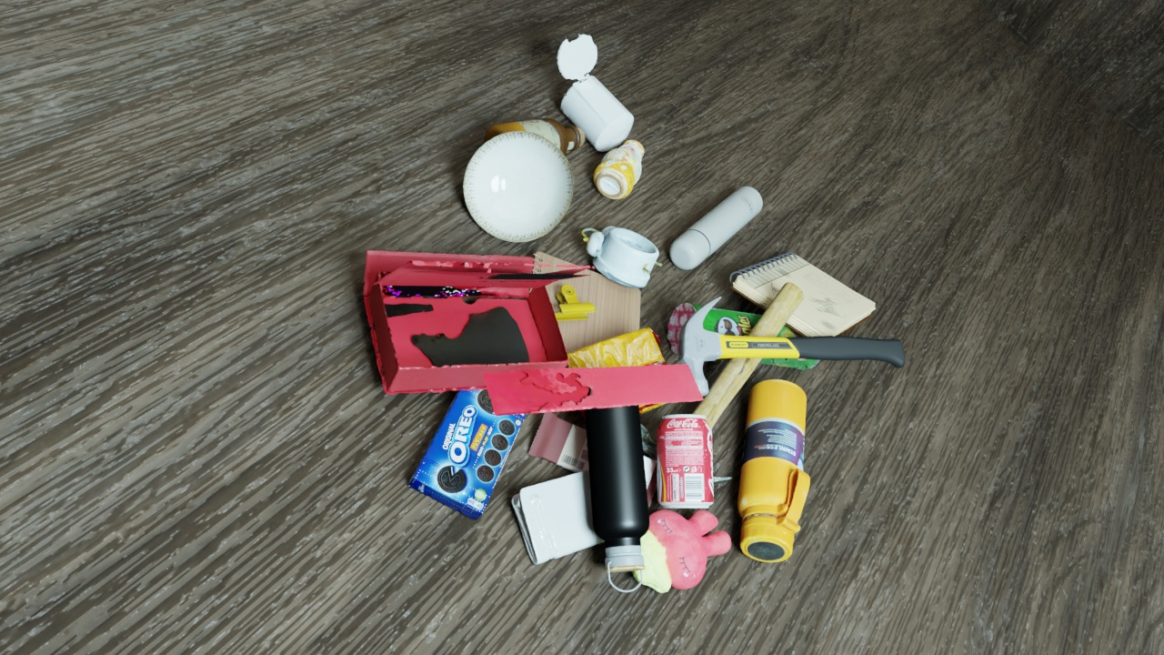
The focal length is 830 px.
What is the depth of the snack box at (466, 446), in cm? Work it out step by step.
Edge pixels: (487, 392), (432, 498)
Actual span parallel to the image plane: about 13.1 cm
Span in pixels = sqrt((487 - 432)^2 + (498 - 392)^2) = 119 px
Distance = focal length * actual span / span in pixels = 830 * 13.1 / 119 = 91.4 cm
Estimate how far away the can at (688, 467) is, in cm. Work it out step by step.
Edge pixels: (685, 414), (685, 508)
Actual span parallel to the image plane: about 10.9 cm
Span in pixels = 508 - 414 = 94 px
Distance = focal length * actual span / span in pixels = 830 * 10.9 / 94 = 96.2 cm
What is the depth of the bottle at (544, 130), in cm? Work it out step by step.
Edge pixels: (491, 126), (584, 141)
Actual span parallel to the image plane: about 13.7 cm
Span in pixels = sqrt((584 - 491)^2 + (141 - 126)^2) = 94 px
Distance = focal length * actual span / span in pixels = 830 * 13.7 / 94 = 121.0 cm
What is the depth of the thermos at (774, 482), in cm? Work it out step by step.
Edge pixels: (785, 380), (766, 563)
Actual span parallel to the image plane: about 22.9 cm
Span in pixels = sqrt((785 - 766)^2 + (563 - 380)^2) = 184 px
Distance = focal length * actual span / span in pixels = 830 * 22.9 / 184 = 103.3 cm
